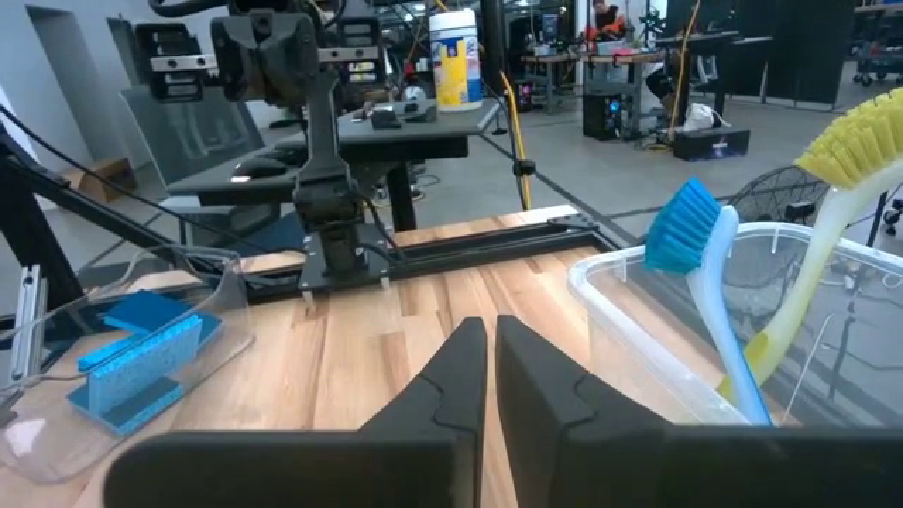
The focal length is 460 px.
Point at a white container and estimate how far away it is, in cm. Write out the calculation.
Location: (453, 26)
Edge pixels: (434, 64), (478, 58)
Span in the image = sqrt((478 - 434)**2 + (64 - 58)**2) = 44 px
Physical span ~ 10.3 cm
Distance = focal length * physical span / span in the image = 460 * 10.3 / 44 = 107.7 cm
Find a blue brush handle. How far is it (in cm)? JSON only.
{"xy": [703, 280], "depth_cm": 28.8}
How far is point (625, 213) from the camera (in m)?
2.96
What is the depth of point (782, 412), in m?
0.36
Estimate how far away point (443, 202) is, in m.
3.58
